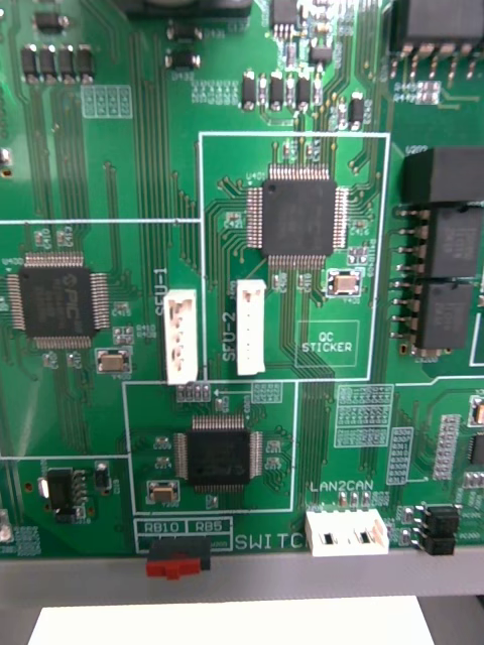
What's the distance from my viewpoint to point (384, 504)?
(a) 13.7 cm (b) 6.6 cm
(b) 6.6 cm

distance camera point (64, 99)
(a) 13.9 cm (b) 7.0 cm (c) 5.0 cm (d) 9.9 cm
(c) 5.0 cm

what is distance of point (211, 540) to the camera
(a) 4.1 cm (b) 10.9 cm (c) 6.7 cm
(c) 6.7 cm

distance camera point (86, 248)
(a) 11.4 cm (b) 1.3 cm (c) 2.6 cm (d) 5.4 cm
(d) 5.4 cm

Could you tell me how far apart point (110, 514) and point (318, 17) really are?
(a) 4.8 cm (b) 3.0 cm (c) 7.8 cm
(c) 7.8 cm

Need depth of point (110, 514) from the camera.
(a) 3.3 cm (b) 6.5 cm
(b) 6.5 cm

